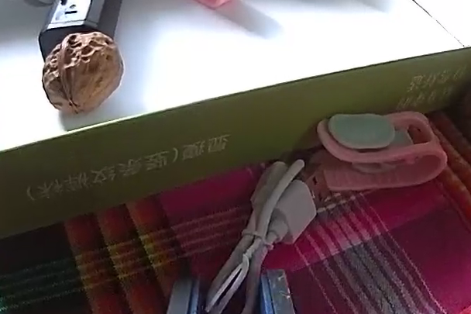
**If the image were mirrored left-to-right, which side would the pink clip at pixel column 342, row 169 be on relative to the walnut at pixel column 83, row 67, left or right?**
left

**Would a block dropped immediately to the image-left of the walnut crowd the space between the walnut and the pink clip?**
no

**If this photo were flipped left to right, which half would the part of the green box at pixel column 406, row 5 appear in, right or left?**
left

**In a top-to-bottom list of what's in the photo, would the pink clip be placed after the walnut?**
yes

